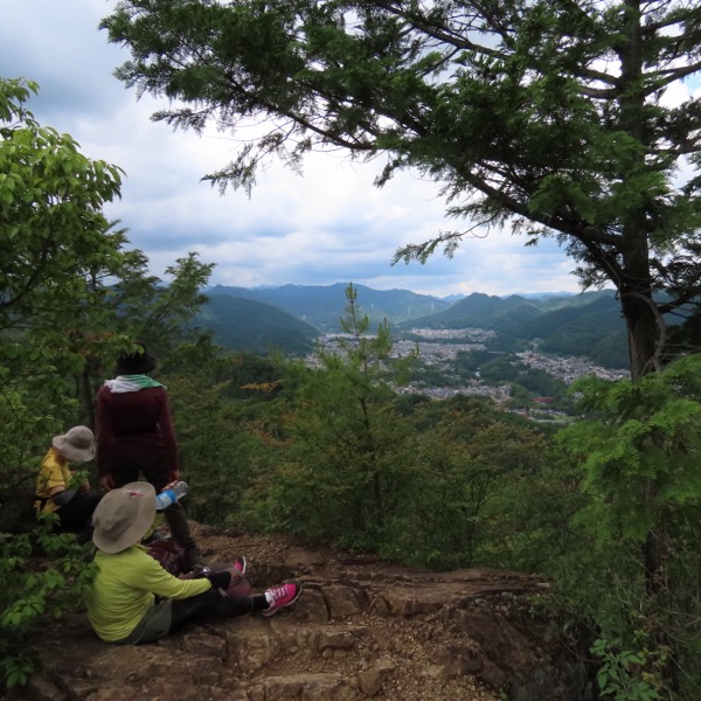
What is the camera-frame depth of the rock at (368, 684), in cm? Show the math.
Opposite edges: (370, 667), (370, 698)
Actual span parallel to the image plane ≈ 17.8 cm
Span in pixels = 698 - 667 = 31 px
Focal length ≈ 480 px
Depth = focal length × actual span / span in pixels = 480 × 17.8 / 31 = 275.6 cm
